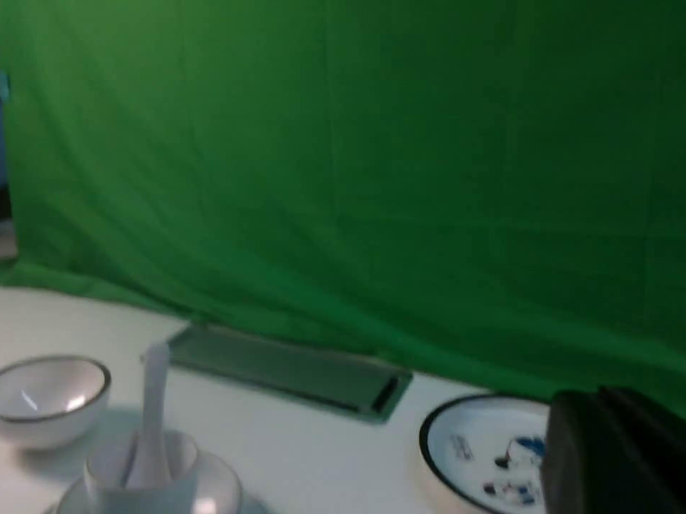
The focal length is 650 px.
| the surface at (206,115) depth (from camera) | 0.788 m. |
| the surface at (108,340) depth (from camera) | 0.797 m. |
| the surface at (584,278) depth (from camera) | 0.656 m. |
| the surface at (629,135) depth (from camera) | 0.600 m. |
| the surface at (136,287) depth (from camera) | 0.892 m. |
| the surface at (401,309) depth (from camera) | 0.752 m. |
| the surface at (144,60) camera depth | 0.804 m. |
